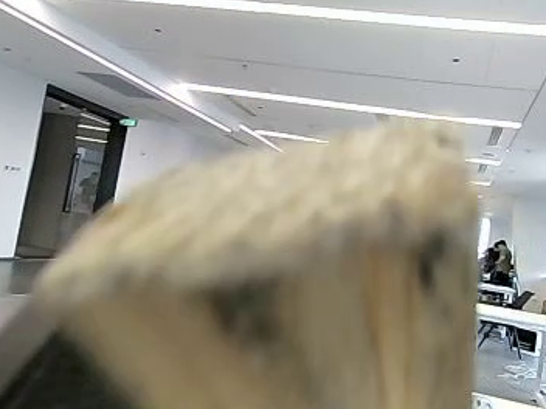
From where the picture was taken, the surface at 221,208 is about 0.076m away.
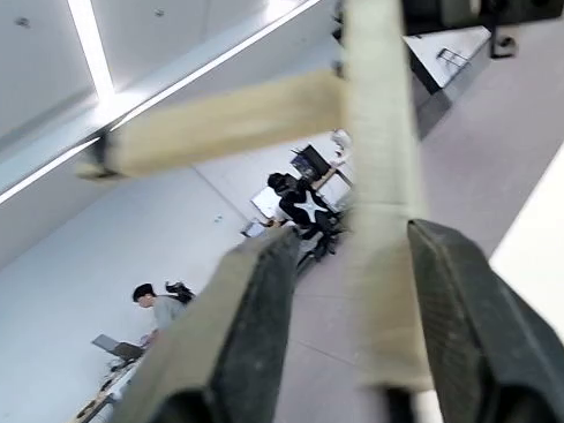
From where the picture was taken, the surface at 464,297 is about 0.058m away.
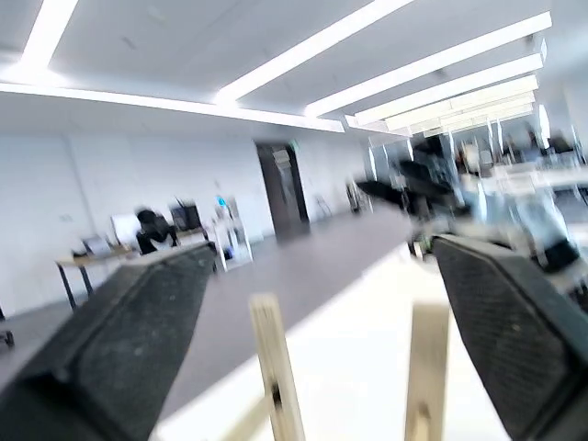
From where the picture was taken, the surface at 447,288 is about 0.088m away.
